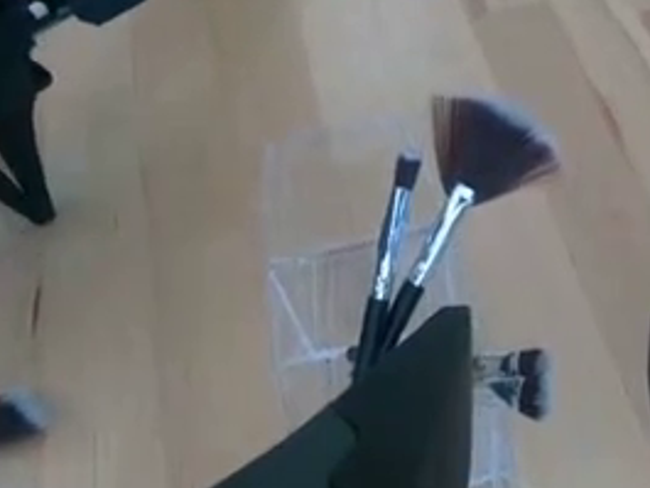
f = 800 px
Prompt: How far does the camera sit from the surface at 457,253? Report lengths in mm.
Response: 372

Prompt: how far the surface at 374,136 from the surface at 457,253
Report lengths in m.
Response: 0.089

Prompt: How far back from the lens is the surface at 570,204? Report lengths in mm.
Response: 376

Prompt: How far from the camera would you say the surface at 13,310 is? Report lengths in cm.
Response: 40.3

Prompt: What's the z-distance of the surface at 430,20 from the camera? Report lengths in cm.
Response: 46.8

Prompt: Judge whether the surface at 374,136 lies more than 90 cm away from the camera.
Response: no

